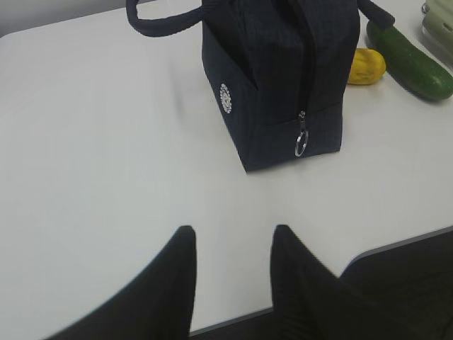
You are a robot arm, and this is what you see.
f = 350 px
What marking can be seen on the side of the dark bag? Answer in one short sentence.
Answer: It has a small, round, pale emblem on it.
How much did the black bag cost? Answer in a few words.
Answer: Can't tell from the photo.
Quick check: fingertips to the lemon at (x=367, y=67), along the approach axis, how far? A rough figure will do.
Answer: 369mm
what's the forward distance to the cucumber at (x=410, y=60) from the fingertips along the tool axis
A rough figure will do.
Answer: 377mm
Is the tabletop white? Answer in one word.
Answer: Yes
